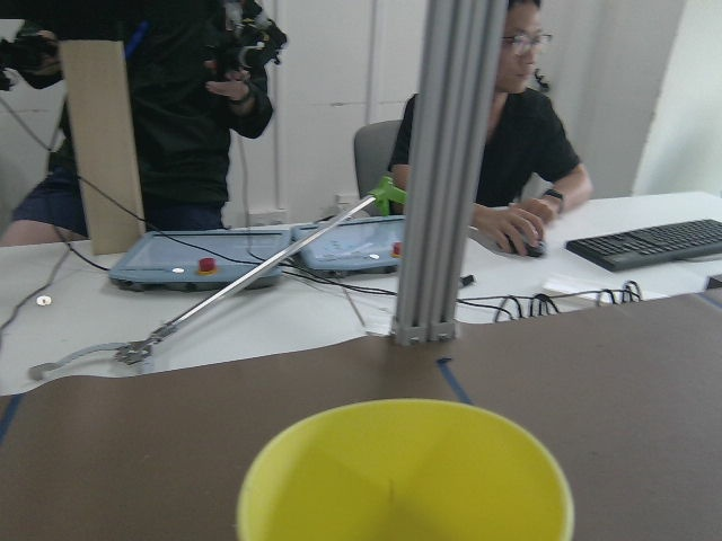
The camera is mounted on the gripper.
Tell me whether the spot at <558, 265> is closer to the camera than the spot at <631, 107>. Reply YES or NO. YES
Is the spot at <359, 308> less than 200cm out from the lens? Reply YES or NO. YES
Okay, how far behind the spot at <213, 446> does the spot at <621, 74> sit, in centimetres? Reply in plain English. The spot at <621, 74> is more remote from the camera than the spot at <213, 446> by 167cm.
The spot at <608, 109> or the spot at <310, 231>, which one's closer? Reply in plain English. For the spot at <310, 231> versus the spot at <608, 109>, closer to the camera is the spot at <310, 231>.
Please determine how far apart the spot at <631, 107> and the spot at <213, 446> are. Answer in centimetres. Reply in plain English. In the real scene, the spot at <631, 107> and the spot at <213, 446> are separated by 219cm, point to point.
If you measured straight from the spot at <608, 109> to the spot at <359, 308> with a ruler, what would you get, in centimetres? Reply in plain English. The spot at <608, 109> and the spot at <359, 308> are 182cm apart.
